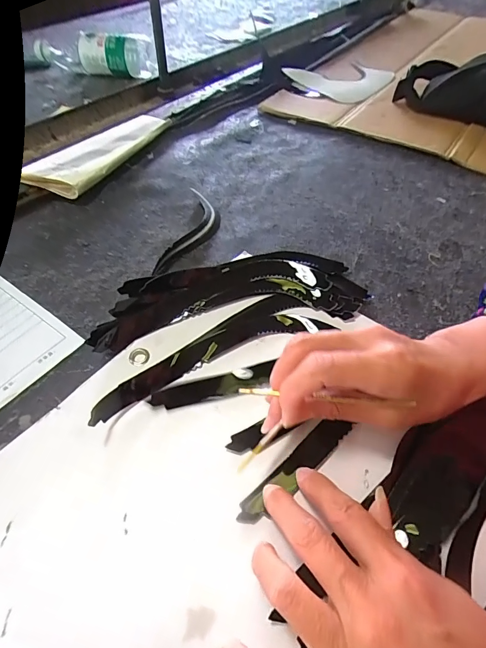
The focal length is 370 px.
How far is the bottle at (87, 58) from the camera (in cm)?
70.5
